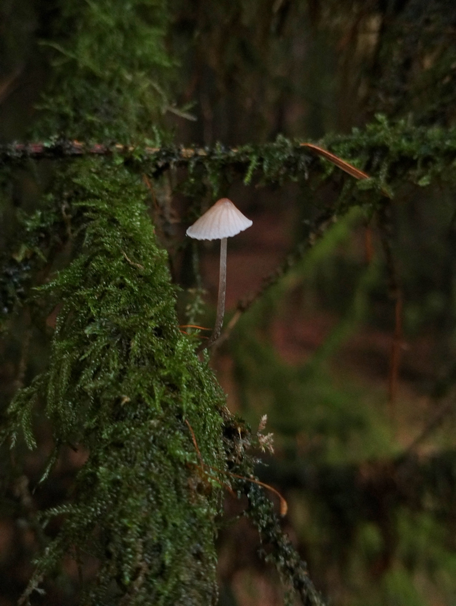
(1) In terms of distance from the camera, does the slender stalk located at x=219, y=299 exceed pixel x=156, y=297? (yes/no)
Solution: yes
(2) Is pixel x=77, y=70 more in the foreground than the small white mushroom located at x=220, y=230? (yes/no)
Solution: no
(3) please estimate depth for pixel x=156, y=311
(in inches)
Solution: 4.0 in
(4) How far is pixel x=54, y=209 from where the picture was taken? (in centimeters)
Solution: 12.3 cm
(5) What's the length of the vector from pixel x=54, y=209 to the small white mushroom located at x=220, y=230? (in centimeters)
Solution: 3.5 cm
